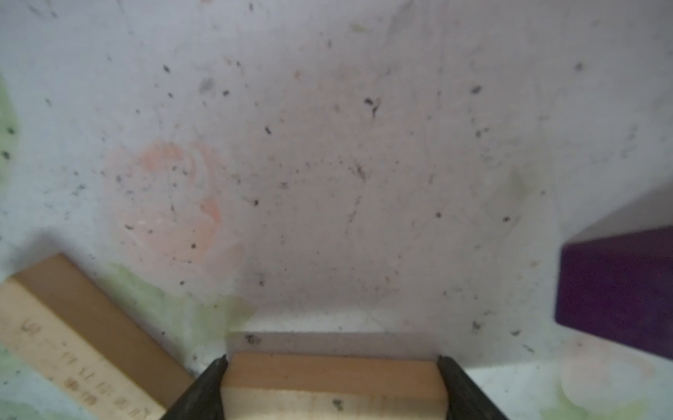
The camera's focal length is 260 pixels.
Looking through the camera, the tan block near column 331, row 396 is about 8.0 centimetres away.
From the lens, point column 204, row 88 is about 7.0 centimetres away.
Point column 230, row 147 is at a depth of 7.4 centimetres.
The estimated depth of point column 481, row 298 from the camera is 8.7 centimetres.
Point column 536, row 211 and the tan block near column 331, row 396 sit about 8.2 centimetres from each other.
